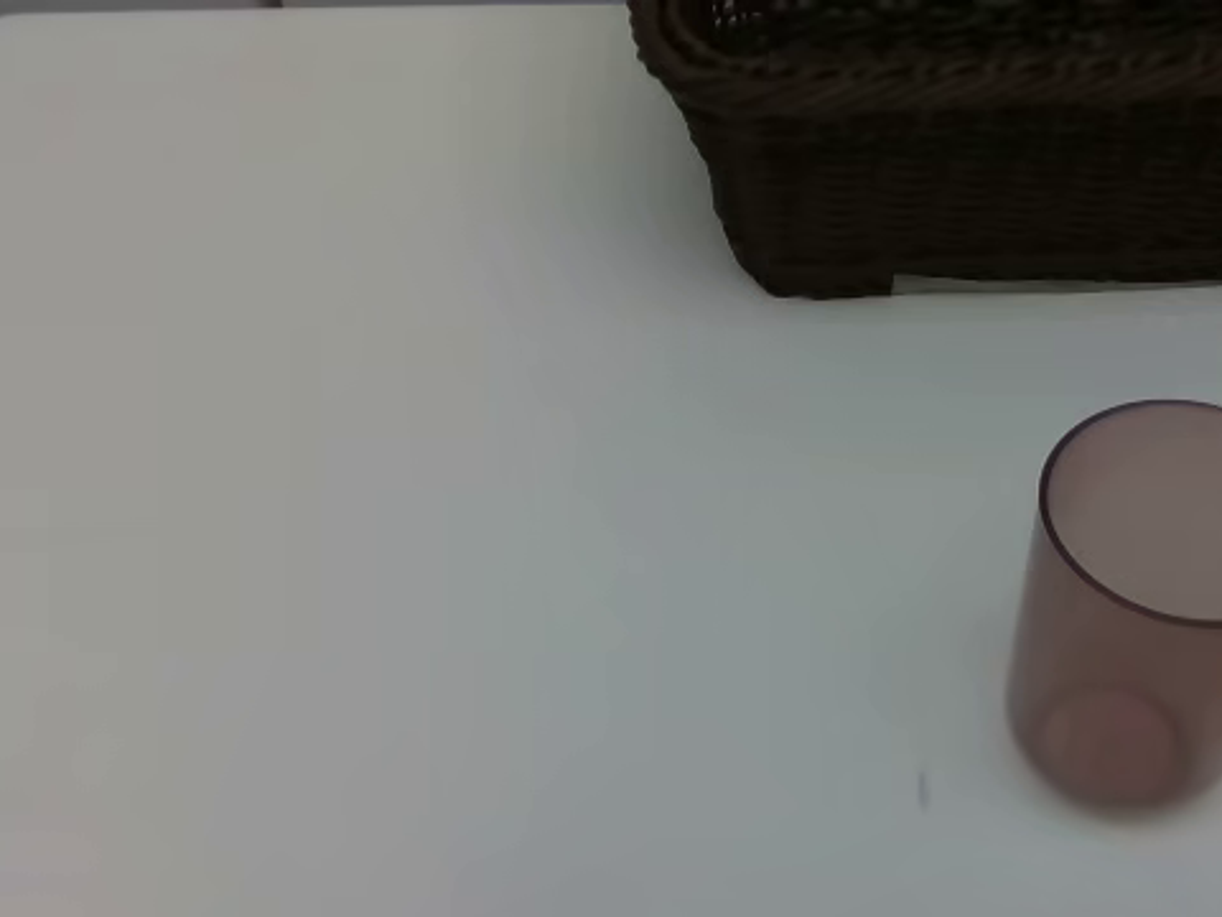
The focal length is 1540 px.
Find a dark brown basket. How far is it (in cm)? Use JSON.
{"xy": [879, 138], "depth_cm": 46.7}
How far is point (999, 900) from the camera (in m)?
0.394
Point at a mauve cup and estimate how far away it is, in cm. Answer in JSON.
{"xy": [1185, 548], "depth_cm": 39.4}
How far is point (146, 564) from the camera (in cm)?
44.7
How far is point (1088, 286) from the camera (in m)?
0.540
